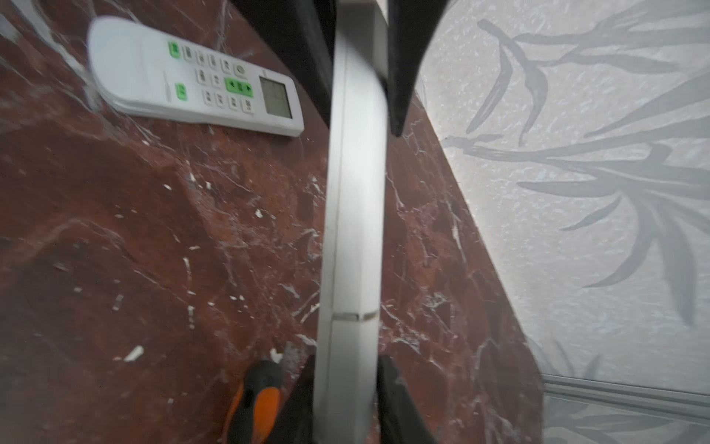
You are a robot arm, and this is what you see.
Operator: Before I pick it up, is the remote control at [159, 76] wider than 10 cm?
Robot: No.
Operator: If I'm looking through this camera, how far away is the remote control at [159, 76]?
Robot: Maybe 6.7 in.
